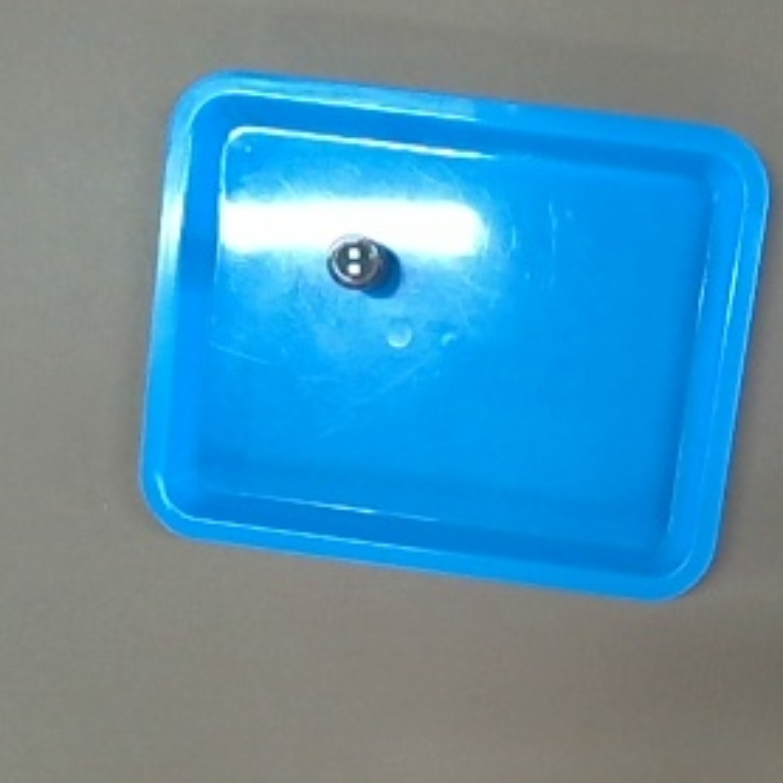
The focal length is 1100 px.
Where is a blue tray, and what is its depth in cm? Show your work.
Location: (708, 353)
Edge pixels: (153, 299), (746, 371)
Size in the image = √((746 - 153)² + (371 - 299)²) = 597 px
Real size ≈ 33.4 cm
Depth = focal length × real size / size in the image = 1100 × 33.4 / 597 = 61.5 cm
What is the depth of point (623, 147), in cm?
59.7
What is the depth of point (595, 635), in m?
0.652
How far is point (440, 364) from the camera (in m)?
0.637
